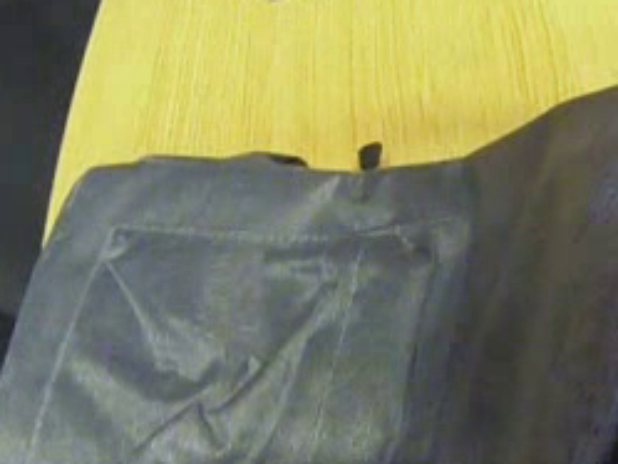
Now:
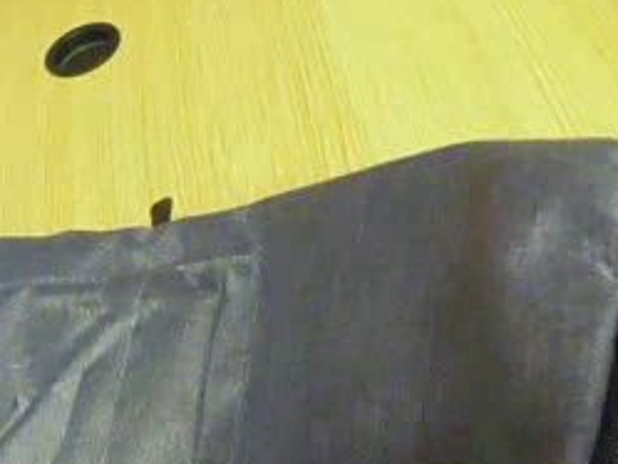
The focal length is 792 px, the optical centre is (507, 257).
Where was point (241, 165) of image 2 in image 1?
[450, 110]
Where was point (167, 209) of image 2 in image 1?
[376, 155]
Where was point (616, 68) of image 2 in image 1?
out of view
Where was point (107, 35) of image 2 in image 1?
out of view
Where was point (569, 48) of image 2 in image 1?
out of view
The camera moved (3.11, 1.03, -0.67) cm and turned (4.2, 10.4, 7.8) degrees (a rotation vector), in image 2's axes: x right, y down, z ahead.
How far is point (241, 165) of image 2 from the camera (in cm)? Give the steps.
Match in image 1: (450, 110)
Lens distortion: too large to triangulate
Depth ~ 40.9 cm
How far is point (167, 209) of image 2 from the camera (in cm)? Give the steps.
Match in image 1: (376, 155)
Lens distortion: too large to triangulate
Depth ~ 38.9 cm
